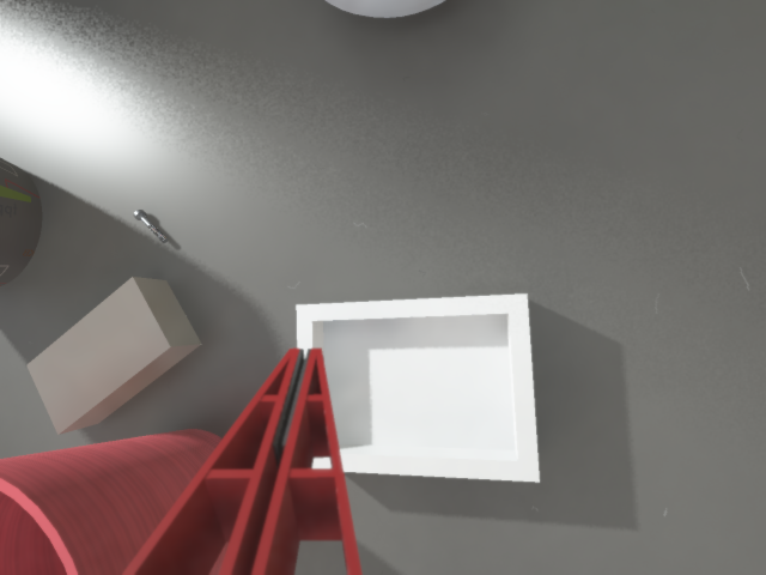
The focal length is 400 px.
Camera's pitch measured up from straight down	14°
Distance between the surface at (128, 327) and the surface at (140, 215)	6.0cm
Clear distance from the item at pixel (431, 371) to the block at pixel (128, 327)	6.0cm
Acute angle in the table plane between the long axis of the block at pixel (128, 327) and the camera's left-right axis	35°
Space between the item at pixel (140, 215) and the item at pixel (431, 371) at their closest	8.6cm
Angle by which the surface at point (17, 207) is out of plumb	10°
